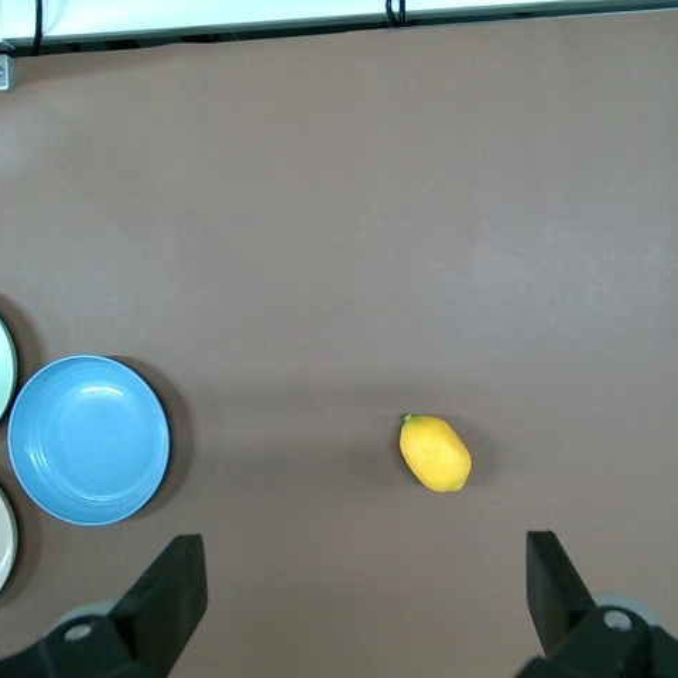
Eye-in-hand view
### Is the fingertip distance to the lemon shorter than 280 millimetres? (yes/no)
no

